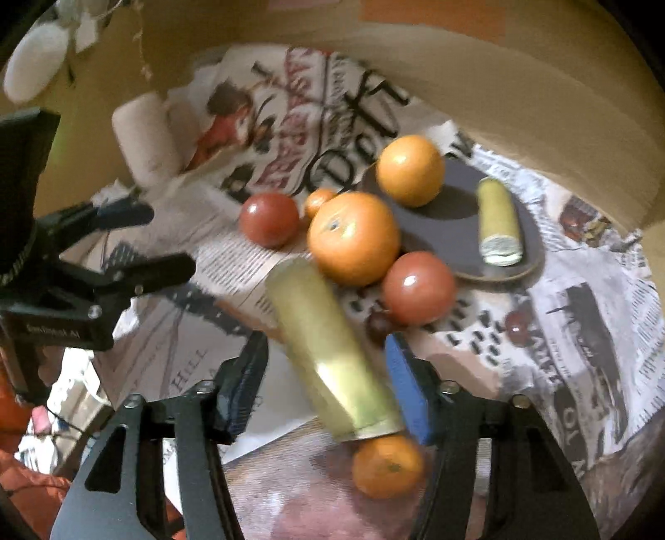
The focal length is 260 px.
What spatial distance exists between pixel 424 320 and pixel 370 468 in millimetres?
89

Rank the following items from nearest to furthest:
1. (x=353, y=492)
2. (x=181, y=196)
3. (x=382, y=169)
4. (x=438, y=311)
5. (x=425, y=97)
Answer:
(x=353, y=492) < (x=438, y=311) < (x=382, y=169) < (x=181, y=196) < (x=425, y=97)

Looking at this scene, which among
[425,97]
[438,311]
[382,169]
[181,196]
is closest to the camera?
[438,311]

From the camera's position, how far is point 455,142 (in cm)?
28.1

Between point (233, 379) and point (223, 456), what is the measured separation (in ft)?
0.24

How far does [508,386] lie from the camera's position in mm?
124

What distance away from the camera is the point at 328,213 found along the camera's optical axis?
0.17m

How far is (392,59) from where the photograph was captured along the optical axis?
26.5cm

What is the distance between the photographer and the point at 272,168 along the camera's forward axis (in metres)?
0.29

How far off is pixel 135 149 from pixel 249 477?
0.40 meters

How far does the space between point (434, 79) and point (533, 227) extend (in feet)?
0.79

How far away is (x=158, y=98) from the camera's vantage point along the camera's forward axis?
242 millimetres

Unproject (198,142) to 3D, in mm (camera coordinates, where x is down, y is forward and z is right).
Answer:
(-215, 340, -206)

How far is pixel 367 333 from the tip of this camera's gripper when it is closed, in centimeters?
3.2

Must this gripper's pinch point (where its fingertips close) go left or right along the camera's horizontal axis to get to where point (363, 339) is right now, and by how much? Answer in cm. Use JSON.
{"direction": "right", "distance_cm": 2.3}

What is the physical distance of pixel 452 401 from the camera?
6.6 cm

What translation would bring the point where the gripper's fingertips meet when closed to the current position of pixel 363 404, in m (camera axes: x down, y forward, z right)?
(0.020, -0.027, 0.016)

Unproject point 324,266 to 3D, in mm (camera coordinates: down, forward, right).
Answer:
(-6, 165, 0)

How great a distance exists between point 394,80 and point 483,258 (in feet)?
0.97

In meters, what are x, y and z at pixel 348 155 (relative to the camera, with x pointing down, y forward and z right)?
(-0.158, 0.311, 0.031)

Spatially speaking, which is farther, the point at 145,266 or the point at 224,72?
the point at 224,72

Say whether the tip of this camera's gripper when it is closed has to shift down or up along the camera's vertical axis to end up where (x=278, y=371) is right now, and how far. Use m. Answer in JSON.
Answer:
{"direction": "down", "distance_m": 0.020}

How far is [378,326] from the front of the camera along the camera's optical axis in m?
0.15

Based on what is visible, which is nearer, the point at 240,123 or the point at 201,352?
the point at 201,352

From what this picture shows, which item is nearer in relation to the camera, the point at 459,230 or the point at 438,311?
the point at 438,311

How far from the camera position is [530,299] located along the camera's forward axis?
0.17m

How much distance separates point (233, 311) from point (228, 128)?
0.29 metres
